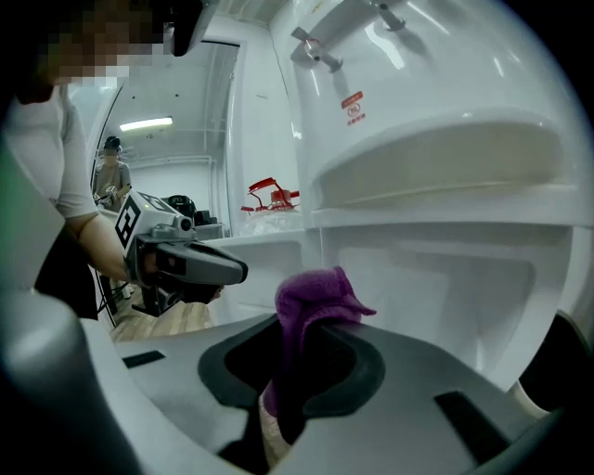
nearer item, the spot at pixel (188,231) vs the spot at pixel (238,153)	The spot at pixel (188,231).
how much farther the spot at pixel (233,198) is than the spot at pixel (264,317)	25.7 inches.
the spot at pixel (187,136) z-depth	105.7 inches.
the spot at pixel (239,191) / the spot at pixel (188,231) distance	26.9 inches.
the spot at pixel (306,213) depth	8.0 inches.
